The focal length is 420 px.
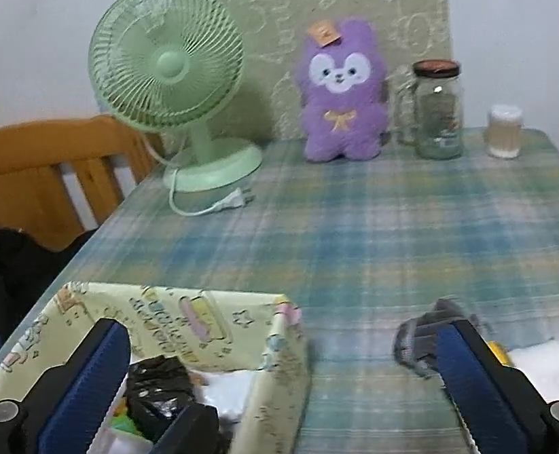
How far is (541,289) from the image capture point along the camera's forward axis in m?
0.344

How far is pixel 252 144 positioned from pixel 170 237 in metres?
0.247

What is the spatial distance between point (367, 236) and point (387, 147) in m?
0.244

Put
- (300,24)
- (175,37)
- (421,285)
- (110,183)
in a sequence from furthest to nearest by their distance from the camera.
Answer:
(110,183) > (300,24) > (175,37) > (421,285)

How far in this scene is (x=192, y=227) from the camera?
1.814 ft

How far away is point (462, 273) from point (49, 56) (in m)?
0.849

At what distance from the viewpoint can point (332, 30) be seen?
0.600 metres

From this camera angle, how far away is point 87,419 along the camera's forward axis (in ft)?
0.280

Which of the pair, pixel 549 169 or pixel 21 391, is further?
pixel 549 169

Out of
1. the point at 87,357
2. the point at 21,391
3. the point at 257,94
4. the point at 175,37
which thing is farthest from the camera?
the point at 257,94

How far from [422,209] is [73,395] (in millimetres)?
471

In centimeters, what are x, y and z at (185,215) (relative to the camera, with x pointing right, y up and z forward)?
(-13.3, 1.6, 58.3)

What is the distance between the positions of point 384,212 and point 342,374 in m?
0.242

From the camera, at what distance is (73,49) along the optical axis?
0.715m

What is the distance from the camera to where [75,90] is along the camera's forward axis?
76.6cm

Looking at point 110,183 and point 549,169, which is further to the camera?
point 110,183

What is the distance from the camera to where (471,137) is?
63.7cm

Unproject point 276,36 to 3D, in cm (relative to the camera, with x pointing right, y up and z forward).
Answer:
(-0.6, 31.9, 65.0)

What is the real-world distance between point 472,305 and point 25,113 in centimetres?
95.8

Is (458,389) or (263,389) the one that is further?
(263,389)

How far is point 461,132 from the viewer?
0.567 metres

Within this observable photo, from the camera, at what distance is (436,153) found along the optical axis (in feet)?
1.924

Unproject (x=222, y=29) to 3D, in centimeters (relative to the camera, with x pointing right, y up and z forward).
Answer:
(-7.5, 25.7, 50.0)
